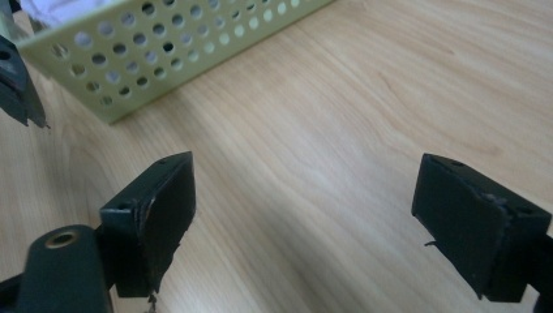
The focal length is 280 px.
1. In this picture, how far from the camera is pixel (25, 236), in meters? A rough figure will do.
0.18 m
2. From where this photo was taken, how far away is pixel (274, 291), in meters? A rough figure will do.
0.15 m
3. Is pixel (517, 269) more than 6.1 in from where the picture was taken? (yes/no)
No
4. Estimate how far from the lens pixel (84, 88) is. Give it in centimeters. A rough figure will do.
19 cm
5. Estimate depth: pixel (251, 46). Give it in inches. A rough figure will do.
10 in
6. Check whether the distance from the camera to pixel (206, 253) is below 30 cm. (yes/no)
Yes
